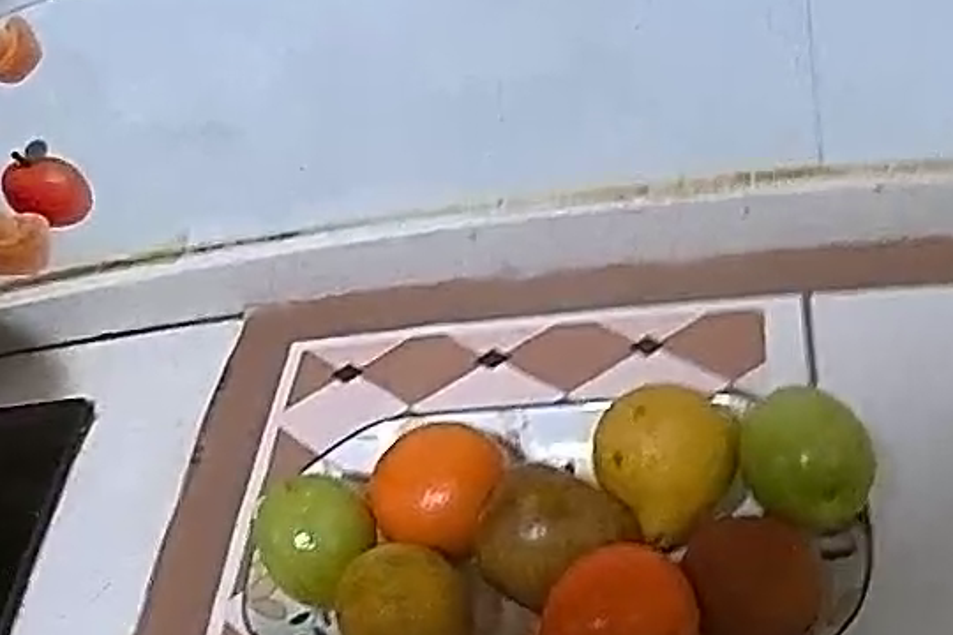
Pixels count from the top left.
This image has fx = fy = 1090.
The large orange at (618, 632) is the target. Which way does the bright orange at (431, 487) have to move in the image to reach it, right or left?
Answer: Right
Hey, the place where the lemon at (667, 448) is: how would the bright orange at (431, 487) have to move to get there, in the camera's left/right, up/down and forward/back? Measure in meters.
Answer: Right: 0.099 m / up: 0.016 m / back: 0.023 m
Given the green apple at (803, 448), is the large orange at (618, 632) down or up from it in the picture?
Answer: Down
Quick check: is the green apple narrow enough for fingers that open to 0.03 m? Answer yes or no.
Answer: No
